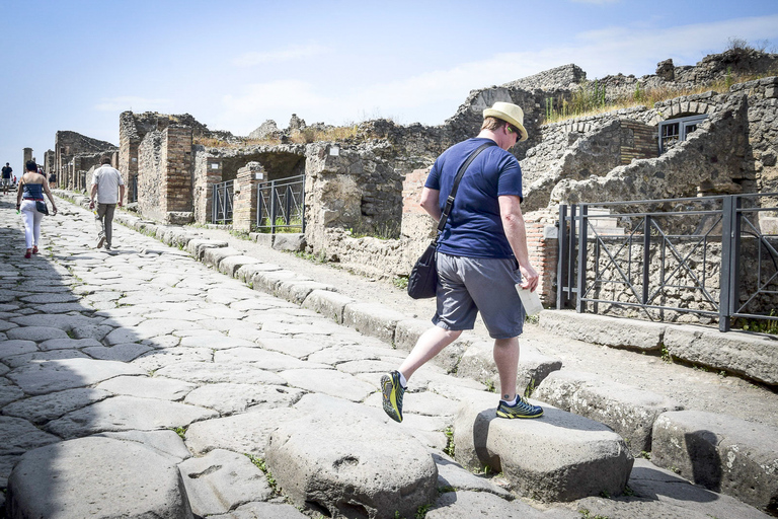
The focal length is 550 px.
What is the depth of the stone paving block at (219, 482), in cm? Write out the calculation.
Endpoints: (187, 496), (263, 473)
Real size ≈ 31.7 cm
Size in pixels = √((263 − 187)² + (496 − 473)²) = 79 px
Distance from the camera = focal length × real size ÷ size in pixels = 550 × 31.7 ÷ 79 = 220.7 cm
